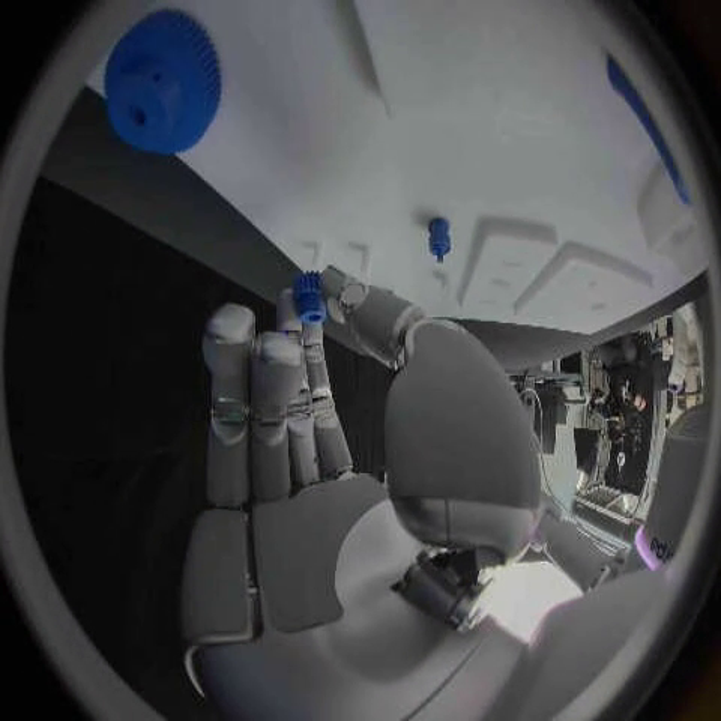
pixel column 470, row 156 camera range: 6.6 cm
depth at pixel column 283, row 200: 11.1 cm
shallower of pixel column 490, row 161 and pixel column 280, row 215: pixel column 490, row 161
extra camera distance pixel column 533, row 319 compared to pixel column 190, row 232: 5.2 cm
